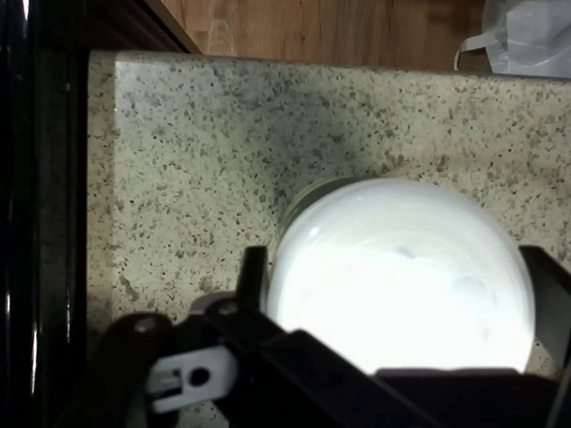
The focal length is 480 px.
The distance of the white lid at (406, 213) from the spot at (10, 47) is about 0.260 metres.
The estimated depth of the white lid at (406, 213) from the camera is 0.149 metres.
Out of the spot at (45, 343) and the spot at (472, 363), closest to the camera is the spot at (472, 363).
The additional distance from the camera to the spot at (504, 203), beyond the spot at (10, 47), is 0.062 metres.
